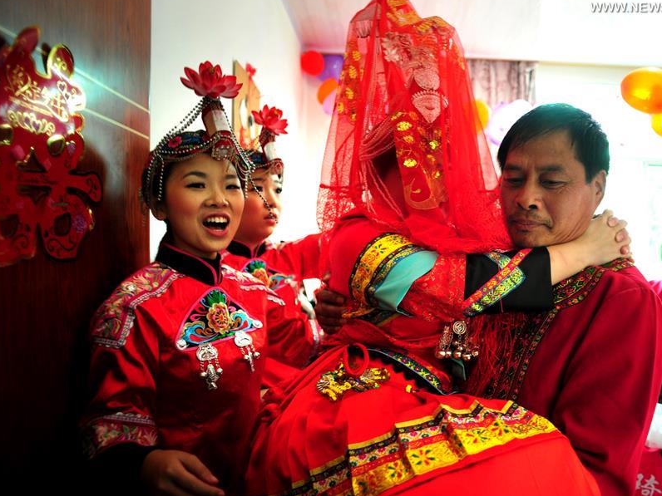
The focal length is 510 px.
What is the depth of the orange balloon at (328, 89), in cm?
502.7
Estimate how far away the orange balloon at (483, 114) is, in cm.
473.0
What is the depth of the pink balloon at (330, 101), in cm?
502.0
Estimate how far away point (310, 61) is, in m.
5.22
